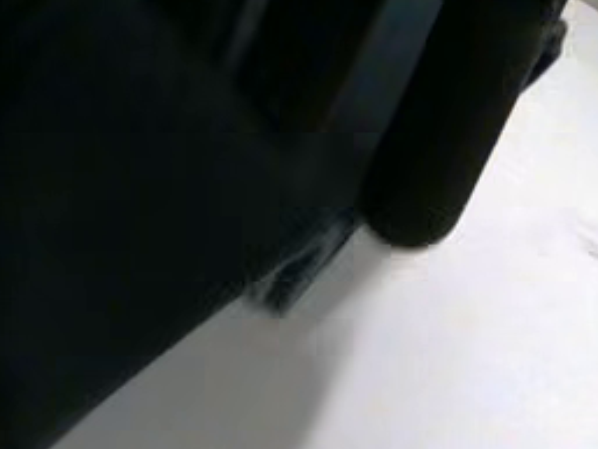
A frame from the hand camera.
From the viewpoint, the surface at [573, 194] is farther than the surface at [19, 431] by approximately 22 cm.
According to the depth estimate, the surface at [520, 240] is 28 cm from the camera.
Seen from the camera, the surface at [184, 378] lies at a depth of 16 cm.
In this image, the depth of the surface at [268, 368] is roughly 18 cm.
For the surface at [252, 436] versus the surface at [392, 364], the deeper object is the surface at [392, 364].
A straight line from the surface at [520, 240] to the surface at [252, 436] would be 14 cm long.
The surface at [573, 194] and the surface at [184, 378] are 21 cm apart.
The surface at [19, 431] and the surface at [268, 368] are 7 cm apart.
